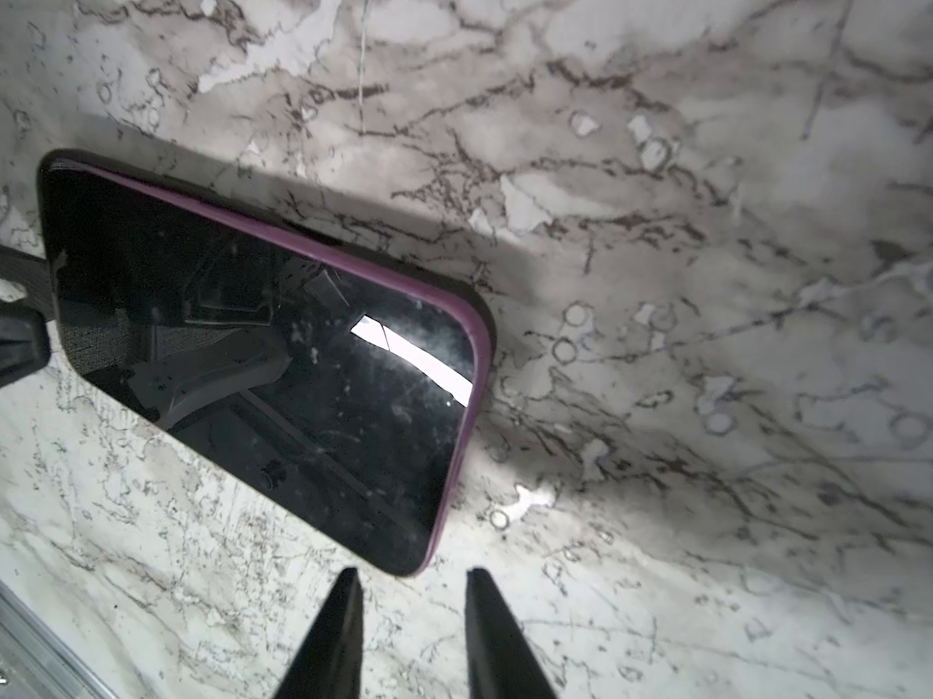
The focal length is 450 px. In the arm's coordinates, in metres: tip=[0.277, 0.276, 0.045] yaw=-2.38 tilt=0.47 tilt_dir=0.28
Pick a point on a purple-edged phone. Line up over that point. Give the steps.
Purple-edged phone: at (305, 356)
Spot straight below the gripper: (449, 525)
Error right in the picture ≈ -0.038 m
Error up in the picture ≈ 0.038 m
Picture right, in the arm's axes = (cos(yaw), sin(yaw)) = (cos(-2.38), sin(-2.38)) = (-0.724, -0.690)
Picture up, in the arm's axes = (-sin(yaw), cos(yaw)) = (0.690, -0.724)
Move = error right * picture right + error up * picture up = -0.038 * (-0.724, -0.690) + 0.038 * (0.690, -0.724) = (0.054, -0.001) m
New position = tip + move = (0.277, 0.276) + (0.054, -0.001) = (0.331, 0.275) m
Length of the move = sqrt(0.054^2 + (-0.001)^2) = 0.054 m
Lined up before moving (within 0.02 m)? 0.054 >= 0.02, so no
